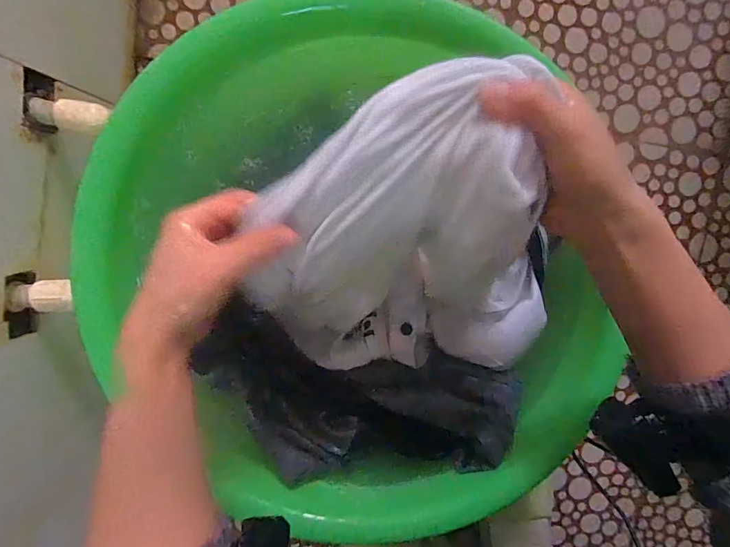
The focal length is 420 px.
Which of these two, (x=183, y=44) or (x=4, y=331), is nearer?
(x=183, y=44)

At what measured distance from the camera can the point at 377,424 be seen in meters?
0.42

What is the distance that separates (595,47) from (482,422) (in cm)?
46.3

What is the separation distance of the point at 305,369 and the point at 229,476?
117 millimetres

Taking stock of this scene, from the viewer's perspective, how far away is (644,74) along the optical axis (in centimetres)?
48.5

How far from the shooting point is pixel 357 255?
11.63 inches

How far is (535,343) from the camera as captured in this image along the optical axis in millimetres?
402

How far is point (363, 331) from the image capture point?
402 millimetres

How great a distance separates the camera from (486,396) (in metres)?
0.40

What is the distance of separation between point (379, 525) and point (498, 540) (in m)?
0.20

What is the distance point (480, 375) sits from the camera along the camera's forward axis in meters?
0.41

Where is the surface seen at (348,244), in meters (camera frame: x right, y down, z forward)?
(-0.010, -0.019, 0.285)

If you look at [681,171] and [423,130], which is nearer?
[423,130]

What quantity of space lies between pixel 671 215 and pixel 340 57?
463mm

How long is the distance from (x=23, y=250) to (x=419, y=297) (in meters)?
0.36

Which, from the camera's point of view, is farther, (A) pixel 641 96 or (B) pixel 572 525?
(B) pixel 572 525

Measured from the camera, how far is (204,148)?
0.39 meters

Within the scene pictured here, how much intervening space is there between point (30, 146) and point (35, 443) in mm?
290

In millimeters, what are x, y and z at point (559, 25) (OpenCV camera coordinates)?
(239, -303, 485)

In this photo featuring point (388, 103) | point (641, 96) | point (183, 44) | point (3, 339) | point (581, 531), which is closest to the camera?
point (388, 103)

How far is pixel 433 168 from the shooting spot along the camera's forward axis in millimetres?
245

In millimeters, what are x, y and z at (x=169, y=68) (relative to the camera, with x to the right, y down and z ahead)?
(-157, -167, 357)

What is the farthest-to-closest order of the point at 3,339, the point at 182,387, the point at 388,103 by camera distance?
the point at 3,339
the point at 182,387
the point at 388,103
